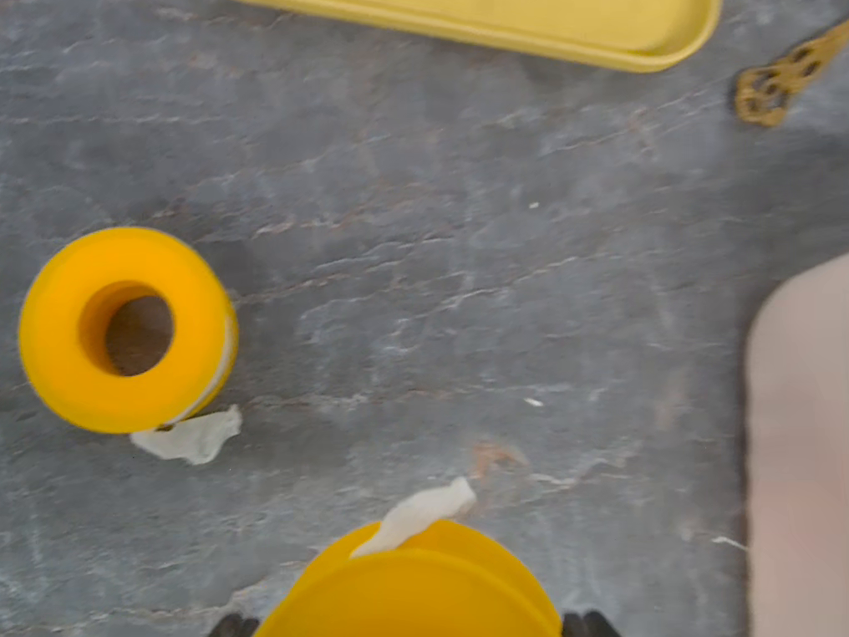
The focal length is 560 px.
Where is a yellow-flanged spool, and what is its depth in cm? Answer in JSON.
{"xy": [115, 266], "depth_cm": 16.9}
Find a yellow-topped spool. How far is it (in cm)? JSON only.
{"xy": [444, 608], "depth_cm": 7.9}
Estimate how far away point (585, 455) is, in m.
0.210
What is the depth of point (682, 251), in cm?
22.8
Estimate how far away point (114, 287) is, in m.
0.171
